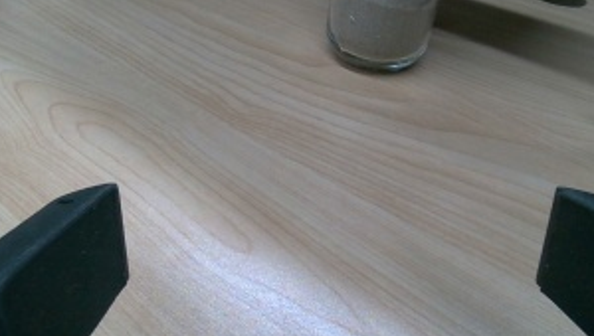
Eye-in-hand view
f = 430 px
(1) Find which of point [589, 188] and point [20, 28] lies farther from the camera.
Solution: Probably point [20, 28].
(2) What's the depth to point [183, 74] in millimetres?
Solution: Estimated at 204 millimeters.
(3) Work out how far point [183, 74] is from point [589, 188]. Use millimetres.
Solution: Roughly 181 millimeters.
(4) Point [379, 30] is it farther from camera than point [490, 176]? Yes or no?
Solution: yes
(5) What's the distance to point [258, 40] from the camera position in millimetres?
Solution: Close to 236 millimeters.
(6) Now find how far point [490, 176] is from point [379, 30]. Use millimetres.
Solution: It comes to 86 millimeters.
